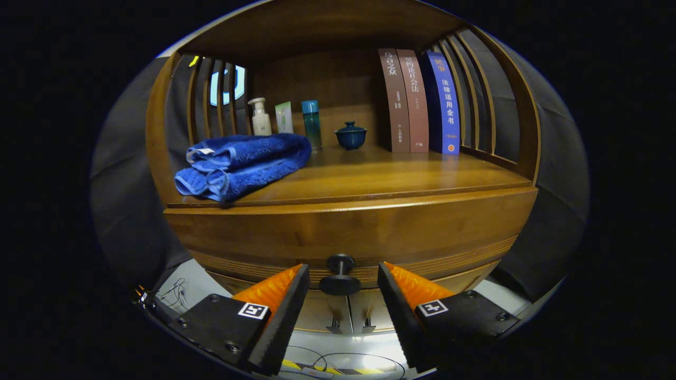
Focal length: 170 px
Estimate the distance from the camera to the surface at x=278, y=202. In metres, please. 0.147 meters
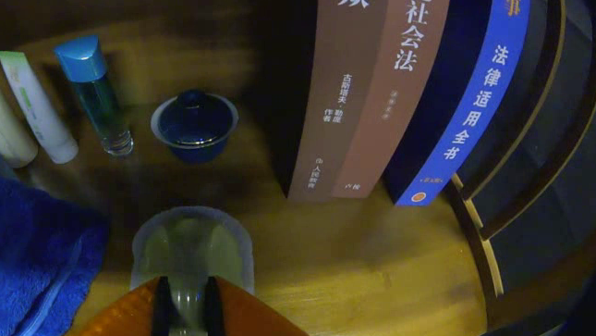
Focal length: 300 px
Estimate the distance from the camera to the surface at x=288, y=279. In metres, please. 0.211 meters
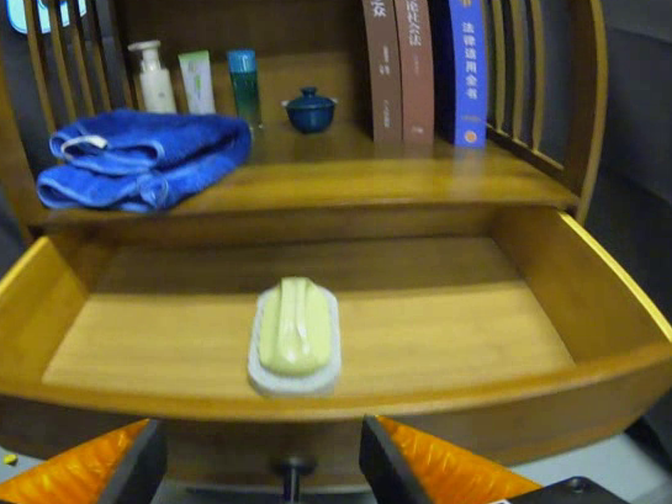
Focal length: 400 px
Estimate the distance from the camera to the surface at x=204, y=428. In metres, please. 0.155 meters
